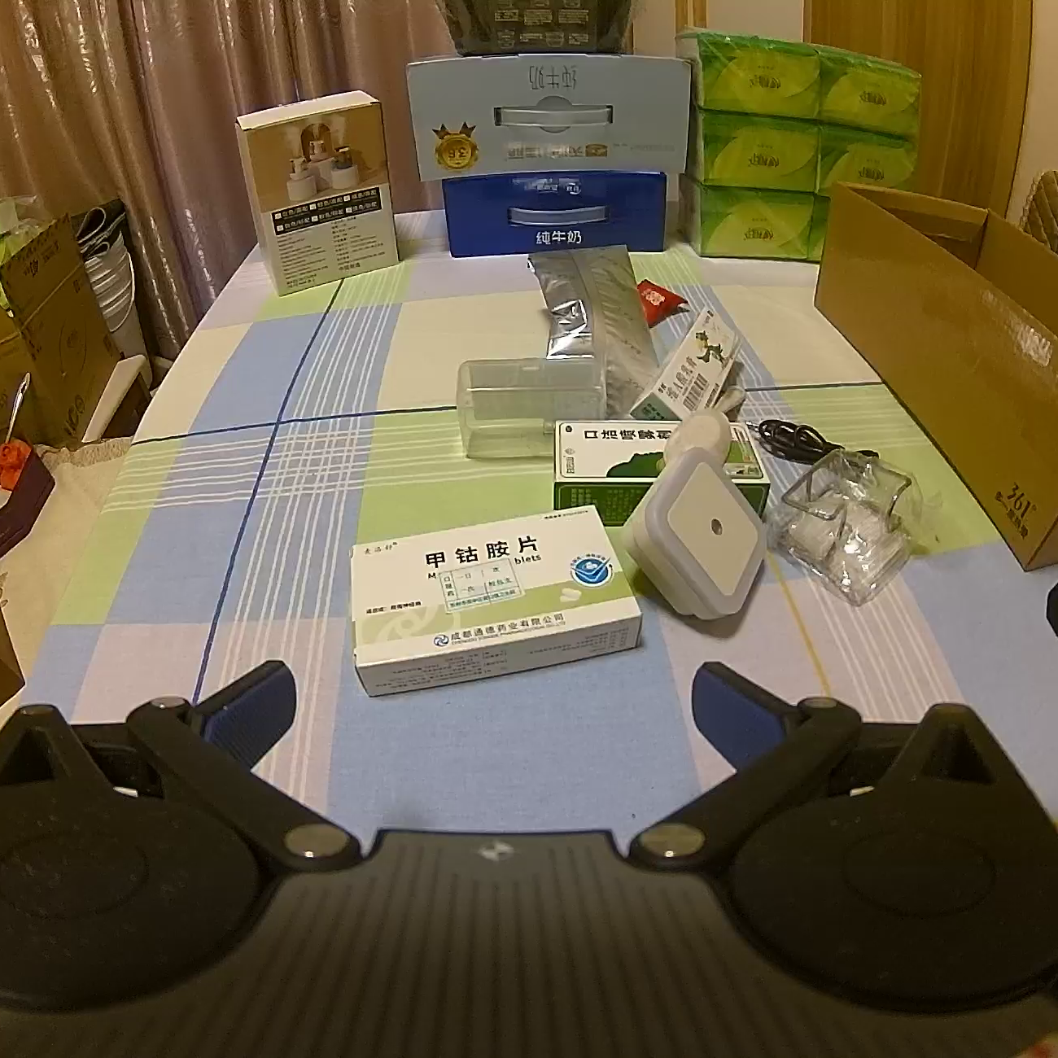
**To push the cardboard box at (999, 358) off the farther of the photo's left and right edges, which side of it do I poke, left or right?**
Right

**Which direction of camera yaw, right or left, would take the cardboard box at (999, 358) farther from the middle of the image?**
Left

